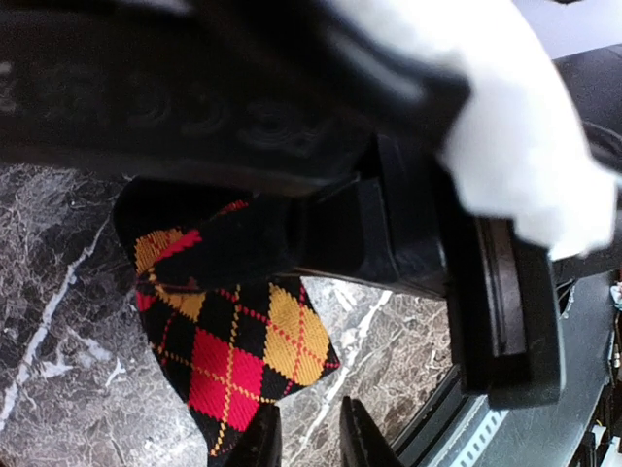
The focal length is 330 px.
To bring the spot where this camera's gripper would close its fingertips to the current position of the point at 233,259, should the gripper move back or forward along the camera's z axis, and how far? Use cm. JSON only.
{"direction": "back", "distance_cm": 1.7}

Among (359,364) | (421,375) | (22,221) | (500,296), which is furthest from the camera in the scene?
(421,375)

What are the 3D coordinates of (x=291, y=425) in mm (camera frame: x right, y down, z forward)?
(-7, 119, 185)

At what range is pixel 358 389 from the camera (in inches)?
8.12

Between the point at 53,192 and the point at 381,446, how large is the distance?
18.2cm

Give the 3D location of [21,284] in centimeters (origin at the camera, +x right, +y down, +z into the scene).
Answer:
(-14.7, 2.6, 13.0)

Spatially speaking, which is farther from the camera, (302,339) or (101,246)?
(302,339)

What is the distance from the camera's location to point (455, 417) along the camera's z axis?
245 mm

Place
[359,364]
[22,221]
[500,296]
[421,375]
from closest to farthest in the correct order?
[500,296], [22,221], [359,364], [421,375]

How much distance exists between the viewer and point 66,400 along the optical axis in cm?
13.4

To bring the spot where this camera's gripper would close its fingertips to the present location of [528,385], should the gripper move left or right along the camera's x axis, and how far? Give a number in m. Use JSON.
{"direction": "right", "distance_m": 0.040}

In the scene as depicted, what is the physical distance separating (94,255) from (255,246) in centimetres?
12.2

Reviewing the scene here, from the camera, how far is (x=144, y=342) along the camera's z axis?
0.156 m

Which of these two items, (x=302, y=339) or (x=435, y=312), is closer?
(x=302, y=339)

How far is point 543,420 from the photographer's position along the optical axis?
0.316m

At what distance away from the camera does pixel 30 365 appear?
128 millimetres

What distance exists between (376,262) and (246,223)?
32 mm

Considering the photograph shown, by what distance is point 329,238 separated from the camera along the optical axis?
81mm

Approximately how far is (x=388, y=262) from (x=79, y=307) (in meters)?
0.155

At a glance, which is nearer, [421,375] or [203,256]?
[203,256]

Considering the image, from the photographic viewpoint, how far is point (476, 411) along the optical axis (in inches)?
9.97

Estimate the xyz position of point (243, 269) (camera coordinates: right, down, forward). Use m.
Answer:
(-0.013, 0.008, 0.074)

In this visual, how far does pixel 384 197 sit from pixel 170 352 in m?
0.131

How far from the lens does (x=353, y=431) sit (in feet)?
0.233

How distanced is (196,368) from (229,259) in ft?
0.349

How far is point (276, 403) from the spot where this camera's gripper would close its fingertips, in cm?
10.3

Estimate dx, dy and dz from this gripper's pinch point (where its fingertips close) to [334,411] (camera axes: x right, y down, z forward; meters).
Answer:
(0.019, 0.062, 0.106)
